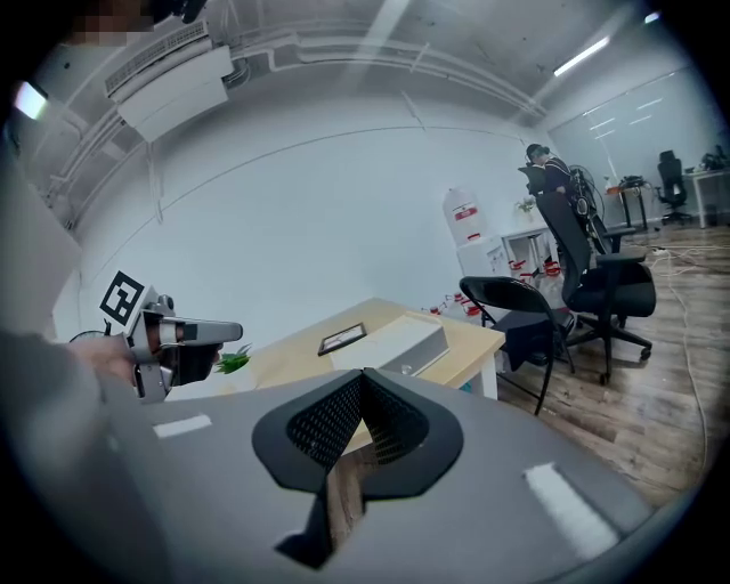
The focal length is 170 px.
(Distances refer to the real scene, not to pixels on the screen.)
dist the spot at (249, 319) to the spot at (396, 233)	1241 mm
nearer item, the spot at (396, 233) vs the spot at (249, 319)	the spot at (249, 319)
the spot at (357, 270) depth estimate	1220 mm
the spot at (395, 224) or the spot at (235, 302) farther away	the spot at (395, 224)
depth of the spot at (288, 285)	1096 mm
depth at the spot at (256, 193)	1019 mm
